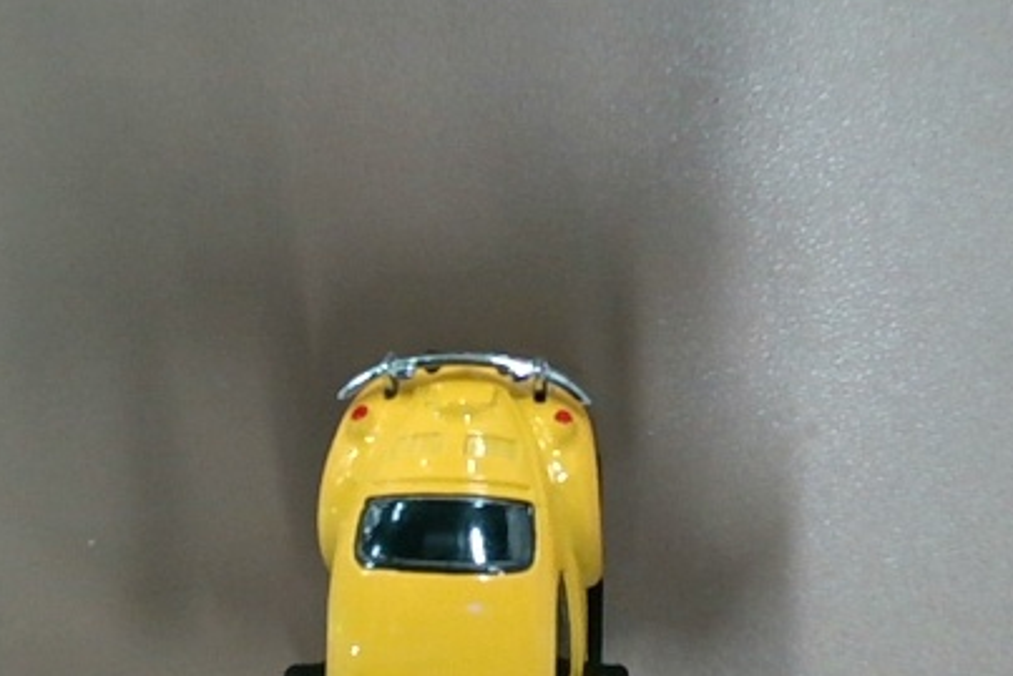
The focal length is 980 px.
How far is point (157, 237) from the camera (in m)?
0.167
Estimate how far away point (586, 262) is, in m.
0.162
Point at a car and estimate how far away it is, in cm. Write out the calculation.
Location: (461, 501)
Endpoints: (328, 647), (594, 647)
Span in the image = 594 − 328 = 266 px
Actual span ≈ 4.1 cm
Depth = focal length × actual span ÷ span in the image = 980 × 4.1 ÷ 266 = 15.1 cm
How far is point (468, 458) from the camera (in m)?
0.143
